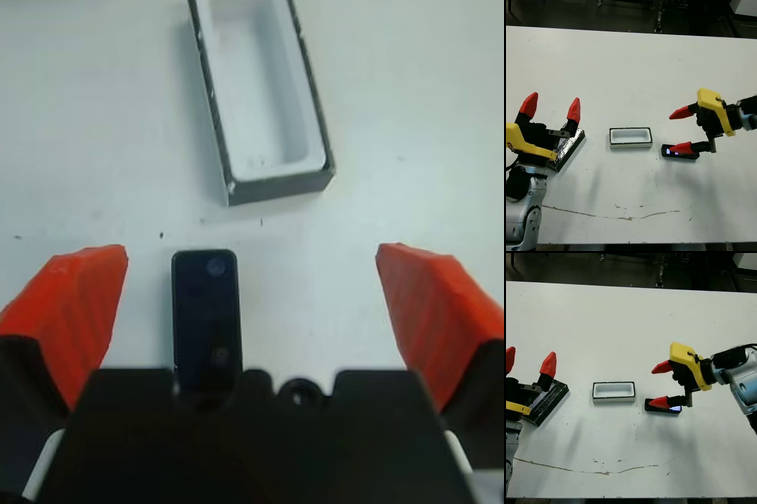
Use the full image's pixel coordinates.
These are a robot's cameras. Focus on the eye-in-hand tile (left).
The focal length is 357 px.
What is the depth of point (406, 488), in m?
0.046
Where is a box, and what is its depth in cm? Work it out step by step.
Position in the image: (260, 90)
Opposite edges: (207, 95), (311, 75)
Size in pixels = sqrt((311 - 207)^2 + (95 - 75)^2) = 106 px
Physical size: about 4.8 cm
Distance = focal length * physical size / size in pixels = 357 * 4.8 / 106 = 16.2 cm
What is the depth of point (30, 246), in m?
0.157
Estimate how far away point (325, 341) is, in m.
0.160
